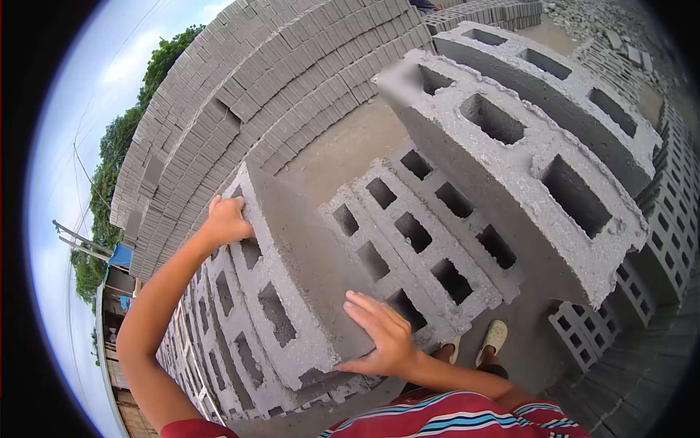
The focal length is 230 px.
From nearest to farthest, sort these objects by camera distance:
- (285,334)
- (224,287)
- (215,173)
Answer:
(285,334)
(224,287)
(215,173)

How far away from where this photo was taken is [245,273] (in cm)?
26.9

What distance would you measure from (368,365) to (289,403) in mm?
109

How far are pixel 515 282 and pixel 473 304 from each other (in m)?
0.078

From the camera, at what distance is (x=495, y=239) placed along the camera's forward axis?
339 mm

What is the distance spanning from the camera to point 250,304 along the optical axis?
247mm

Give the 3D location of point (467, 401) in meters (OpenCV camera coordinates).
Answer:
(0.102, 0.193, 0.171)

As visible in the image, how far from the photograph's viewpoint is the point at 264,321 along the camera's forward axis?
226 mm

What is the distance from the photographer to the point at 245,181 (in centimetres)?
35.0

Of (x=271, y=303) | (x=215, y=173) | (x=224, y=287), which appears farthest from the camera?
(x=215, y=173)

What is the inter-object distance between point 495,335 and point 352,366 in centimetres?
105.8

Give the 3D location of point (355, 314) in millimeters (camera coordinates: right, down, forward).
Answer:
(-22, 104, 243)

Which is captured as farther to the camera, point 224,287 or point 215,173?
point 215,173

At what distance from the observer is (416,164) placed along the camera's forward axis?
0.463m

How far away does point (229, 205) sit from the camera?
0.929 ft

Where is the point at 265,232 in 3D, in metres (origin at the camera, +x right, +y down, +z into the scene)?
(-0.143, 0.012, 0.268)

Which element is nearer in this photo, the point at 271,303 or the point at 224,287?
the point at 271,303

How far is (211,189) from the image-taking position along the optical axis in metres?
2.057

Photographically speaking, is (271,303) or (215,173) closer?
(271,303)

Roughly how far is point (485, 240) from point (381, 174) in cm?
26.0

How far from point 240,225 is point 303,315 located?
0.166 m

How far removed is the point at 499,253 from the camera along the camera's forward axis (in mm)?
331

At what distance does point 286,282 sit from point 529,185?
0.846 feet
